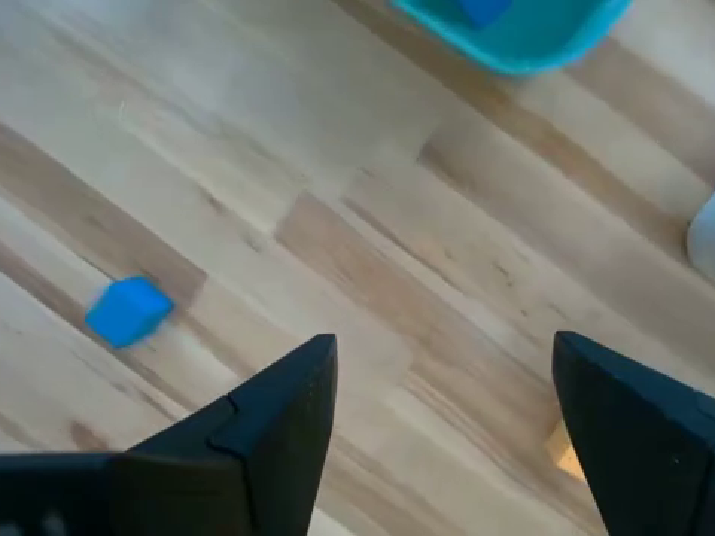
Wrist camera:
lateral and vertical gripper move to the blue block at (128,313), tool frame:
left by 17.5 centimetres, down by 6.9 centimetres
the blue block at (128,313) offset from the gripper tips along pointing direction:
16.3 centimetres
